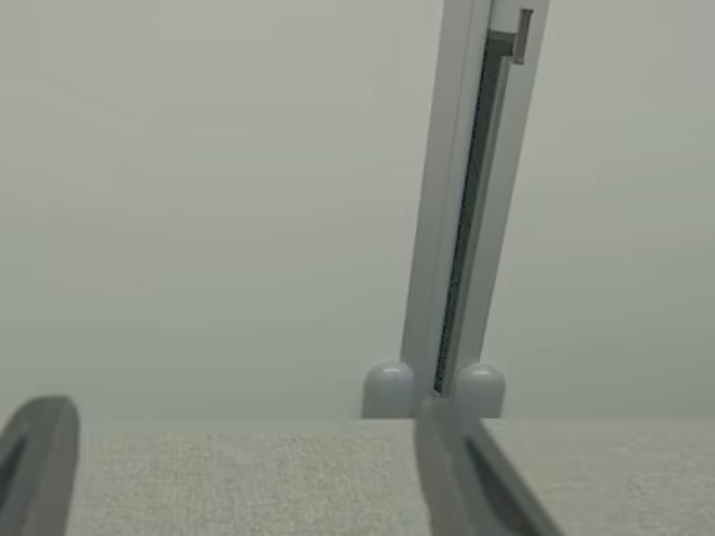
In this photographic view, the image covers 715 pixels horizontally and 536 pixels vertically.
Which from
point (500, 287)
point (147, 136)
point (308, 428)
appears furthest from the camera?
point (500, 287)

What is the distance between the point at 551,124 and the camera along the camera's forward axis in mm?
636

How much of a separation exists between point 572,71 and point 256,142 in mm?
216

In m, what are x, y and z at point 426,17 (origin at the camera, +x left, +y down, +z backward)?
(-0.042, -0.159, -0.597)

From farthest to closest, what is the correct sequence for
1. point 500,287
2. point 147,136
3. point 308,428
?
point 500,287 → point 147,136 → point 308,428

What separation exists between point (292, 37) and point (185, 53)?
7.0 centimetres

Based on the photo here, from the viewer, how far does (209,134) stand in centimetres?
60.6

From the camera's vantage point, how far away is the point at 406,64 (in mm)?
606

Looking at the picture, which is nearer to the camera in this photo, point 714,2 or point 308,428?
point 308,428

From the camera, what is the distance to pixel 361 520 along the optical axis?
310 millimetres

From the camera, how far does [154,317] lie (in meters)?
0.653

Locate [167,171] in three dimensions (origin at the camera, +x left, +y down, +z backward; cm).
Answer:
(13.2, -6.6, -61.2)

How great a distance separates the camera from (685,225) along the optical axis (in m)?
0.675

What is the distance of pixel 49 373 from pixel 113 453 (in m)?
0.343

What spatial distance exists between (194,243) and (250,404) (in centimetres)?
14.2

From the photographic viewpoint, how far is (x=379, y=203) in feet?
2.100

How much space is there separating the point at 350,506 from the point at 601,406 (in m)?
0.457

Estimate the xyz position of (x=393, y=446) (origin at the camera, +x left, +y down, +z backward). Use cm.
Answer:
(-1.4, 7.5, -36.5)

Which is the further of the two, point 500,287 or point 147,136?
point 500,287

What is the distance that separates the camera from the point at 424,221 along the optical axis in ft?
2.136

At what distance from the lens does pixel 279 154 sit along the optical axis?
61.7 cm

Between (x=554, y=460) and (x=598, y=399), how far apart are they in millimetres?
380
